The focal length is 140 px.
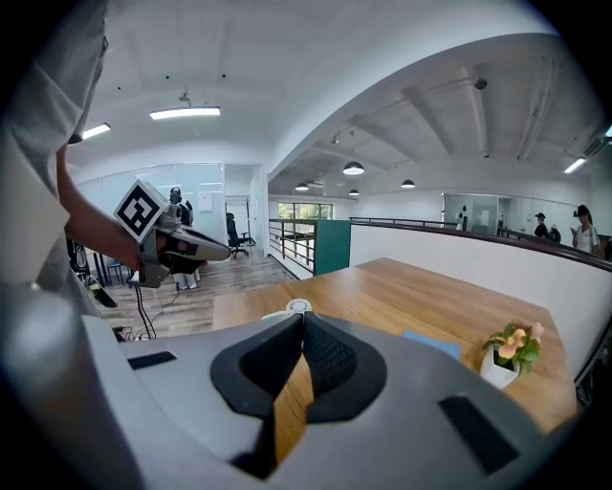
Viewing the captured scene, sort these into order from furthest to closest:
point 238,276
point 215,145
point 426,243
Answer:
point 215,145 → point 238,276 → point 426,243

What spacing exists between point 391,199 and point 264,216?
5559 mm

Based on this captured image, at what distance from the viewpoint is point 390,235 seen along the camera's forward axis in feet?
2.927

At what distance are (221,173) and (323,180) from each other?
4.027m

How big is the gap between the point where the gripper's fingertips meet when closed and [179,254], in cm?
20.3

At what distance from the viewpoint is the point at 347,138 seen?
3.876 m

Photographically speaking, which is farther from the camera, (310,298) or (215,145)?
(215,145)

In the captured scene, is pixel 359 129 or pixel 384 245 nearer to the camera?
pixel 384 245

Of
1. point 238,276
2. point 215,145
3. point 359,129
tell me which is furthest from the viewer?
point 359,129

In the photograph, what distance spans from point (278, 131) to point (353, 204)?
4945 mm

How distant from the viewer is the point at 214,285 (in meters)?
2.060

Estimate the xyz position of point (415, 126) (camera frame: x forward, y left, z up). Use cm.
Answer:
(280.5, -305.2, 322.6)

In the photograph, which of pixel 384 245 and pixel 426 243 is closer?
pixel 426 243

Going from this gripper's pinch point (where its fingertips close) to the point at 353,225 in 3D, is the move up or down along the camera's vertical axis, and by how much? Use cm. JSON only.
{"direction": "up", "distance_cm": 19.2}

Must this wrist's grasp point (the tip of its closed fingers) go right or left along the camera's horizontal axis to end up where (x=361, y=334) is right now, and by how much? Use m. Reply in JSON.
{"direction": "right", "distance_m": 0.039}

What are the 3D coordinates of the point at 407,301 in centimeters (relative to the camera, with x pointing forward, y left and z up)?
(43.6, -36.5, -21.8)

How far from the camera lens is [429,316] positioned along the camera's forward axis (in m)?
0.343

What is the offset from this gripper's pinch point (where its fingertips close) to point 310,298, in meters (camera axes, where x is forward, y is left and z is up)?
(0.392, -0.020, -0.151)

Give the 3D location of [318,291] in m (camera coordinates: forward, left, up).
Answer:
(0.544, -0.048, -0.195)

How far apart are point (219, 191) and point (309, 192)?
12.122 ft

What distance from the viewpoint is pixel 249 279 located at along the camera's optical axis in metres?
2.338

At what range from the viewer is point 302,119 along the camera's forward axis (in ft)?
5.994

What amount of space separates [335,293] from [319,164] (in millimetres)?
6014

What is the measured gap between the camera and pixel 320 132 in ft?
5.387

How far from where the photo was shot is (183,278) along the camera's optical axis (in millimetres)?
1817

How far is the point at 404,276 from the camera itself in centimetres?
63.8

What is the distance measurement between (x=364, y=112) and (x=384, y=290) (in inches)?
164.21
